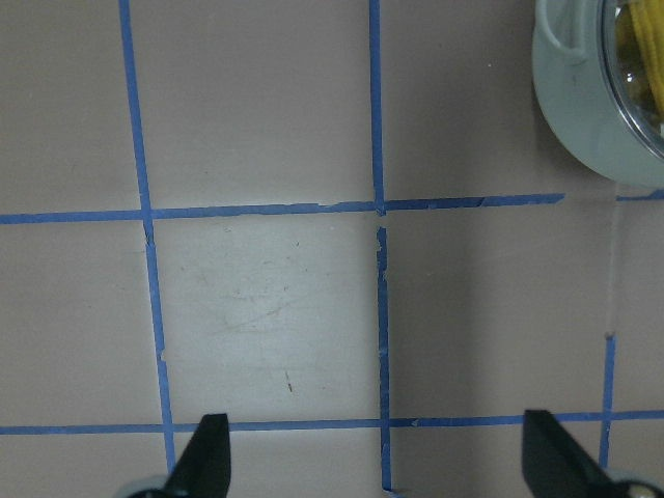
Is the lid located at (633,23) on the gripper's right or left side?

Confirmed: right.

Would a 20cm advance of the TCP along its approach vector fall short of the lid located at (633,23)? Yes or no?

Yes

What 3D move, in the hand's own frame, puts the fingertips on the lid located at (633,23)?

Move the gripper 22.9cm right, 21.6cm up and 25.8cm forward.

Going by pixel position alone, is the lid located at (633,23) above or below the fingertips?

In the frame, the lid located at (633,23) is above the fingertips.

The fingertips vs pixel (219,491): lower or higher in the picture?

The fingertips are higher in the picture.

